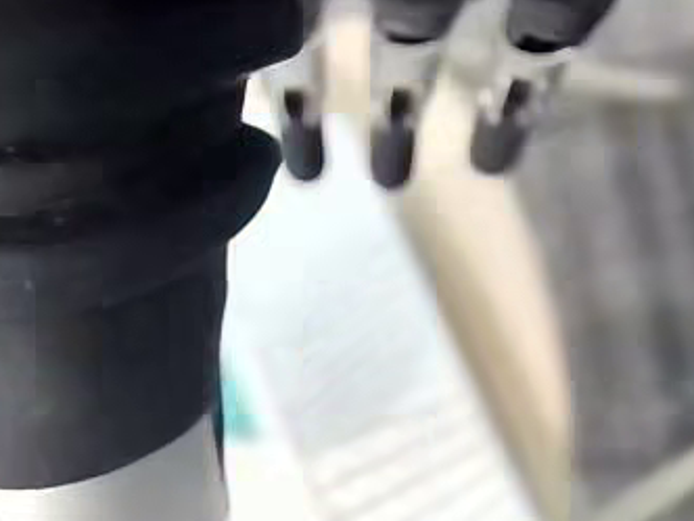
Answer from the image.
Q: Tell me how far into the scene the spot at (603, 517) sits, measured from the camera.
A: Approximately 407 millimetres
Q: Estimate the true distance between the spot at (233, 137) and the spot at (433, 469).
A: Approximately 269 millimetres
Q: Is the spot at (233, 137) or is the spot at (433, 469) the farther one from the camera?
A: The spot at (433, 469)
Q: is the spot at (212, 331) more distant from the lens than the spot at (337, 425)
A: No
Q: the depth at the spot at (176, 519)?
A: Approximately 72 millimetres
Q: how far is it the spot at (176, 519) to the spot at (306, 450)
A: Approximately 205 millimetres
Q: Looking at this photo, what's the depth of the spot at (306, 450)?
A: Approximately 271 millimetres
